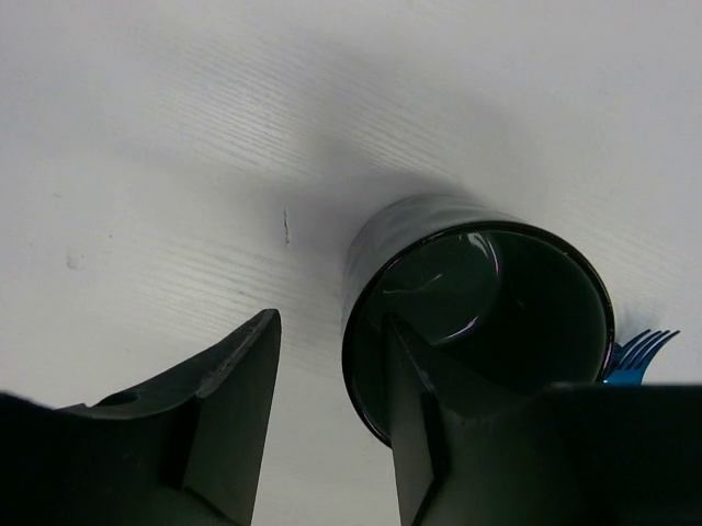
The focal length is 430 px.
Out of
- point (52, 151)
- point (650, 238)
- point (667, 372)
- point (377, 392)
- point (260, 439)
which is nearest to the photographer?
point (260, 439)

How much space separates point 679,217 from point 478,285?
0.366 feet

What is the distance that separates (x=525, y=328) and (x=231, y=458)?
0.454 feet

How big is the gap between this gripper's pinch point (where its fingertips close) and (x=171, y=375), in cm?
6.9

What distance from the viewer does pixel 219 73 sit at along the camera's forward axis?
0.192 m

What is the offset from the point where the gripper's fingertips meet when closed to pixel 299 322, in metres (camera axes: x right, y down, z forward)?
(-0.019, 0.011, 0.079)

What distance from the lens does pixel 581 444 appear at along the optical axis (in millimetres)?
32

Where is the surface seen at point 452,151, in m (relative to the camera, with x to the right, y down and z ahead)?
(0.051, -0.057, 0.206)

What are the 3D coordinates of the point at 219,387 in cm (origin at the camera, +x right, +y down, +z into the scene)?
(-2.4, 2.3, 8.2)

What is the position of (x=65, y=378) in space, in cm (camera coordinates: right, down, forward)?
(-15.4, 5.9, 23.2)

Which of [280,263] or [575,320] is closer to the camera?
[575,320]

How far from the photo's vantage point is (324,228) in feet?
0.703

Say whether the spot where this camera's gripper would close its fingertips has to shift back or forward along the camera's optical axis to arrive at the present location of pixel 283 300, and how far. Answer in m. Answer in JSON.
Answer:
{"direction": "forward", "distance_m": 0.075}

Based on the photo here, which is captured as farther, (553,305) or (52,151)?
(52,151)

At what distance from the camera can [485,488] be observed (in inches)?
1.93

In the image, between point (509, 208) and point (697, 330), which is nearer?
point (509, 208)

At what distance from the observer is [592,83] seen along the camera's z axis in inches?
7.86

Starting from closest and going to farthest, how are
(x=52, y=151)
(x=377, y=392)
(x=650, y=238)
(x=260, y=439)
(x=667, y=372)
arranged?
(x=260, y=439)
(x=377, y=392)
(x=52, y=151)
(x=650, y=238)
(x=667, y=372)

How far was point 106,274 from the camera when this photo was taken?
0.216m

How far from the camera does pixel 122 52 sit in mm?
187

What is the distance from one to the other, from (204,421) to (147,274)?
16.4 centimetres

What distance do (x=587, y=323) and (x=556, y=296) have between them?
0.018 meters

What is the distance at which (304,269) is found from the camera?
220 mm

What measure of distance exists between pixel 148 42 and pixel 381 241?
0.136 metres

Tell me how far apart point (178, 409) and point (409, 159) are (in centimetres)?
17.0

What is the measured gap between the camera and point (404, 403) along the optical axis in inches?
3.66

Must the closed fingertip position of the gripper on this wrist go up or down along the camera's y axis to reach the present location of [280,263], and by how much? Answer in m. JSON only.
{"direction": "up", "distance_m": 0.020}
